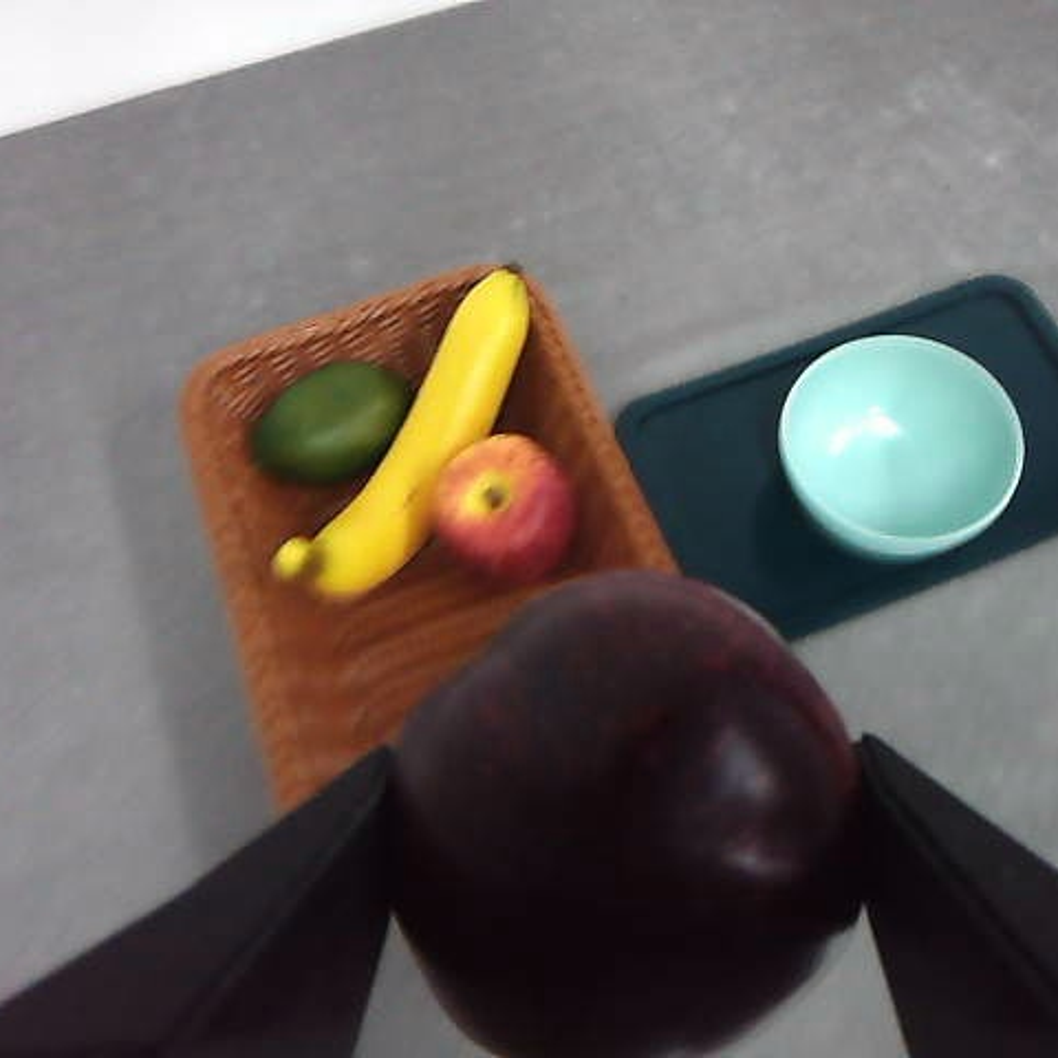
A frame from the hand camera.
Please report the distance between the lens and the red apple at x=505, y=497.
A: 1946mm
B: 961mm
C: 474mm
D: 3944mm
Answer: C
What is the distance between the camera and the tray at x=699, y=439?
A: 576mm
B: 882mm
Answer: A
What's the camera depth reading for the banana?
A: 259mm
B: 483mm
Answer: B
